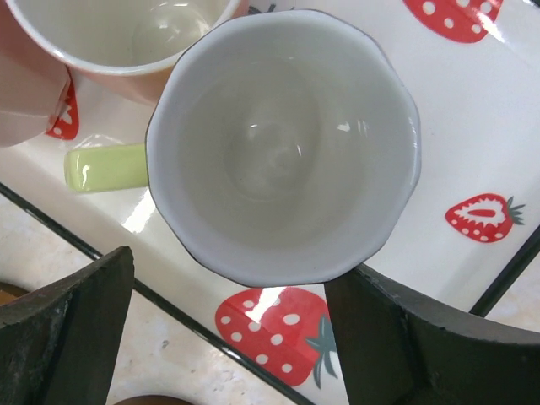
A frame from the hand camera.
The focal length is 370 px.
Operator: what's the side-to-side gap from the fingers to the strawberry-print tray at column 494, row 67
Roughly is fine.
Robot: right: 157 millimeters
Operator: How far forward along the gripper's pointing direction does the strawberry-print tray sit relative to the gripper's fingertips? Roughly is fine.
Robot: ~120 millimeters
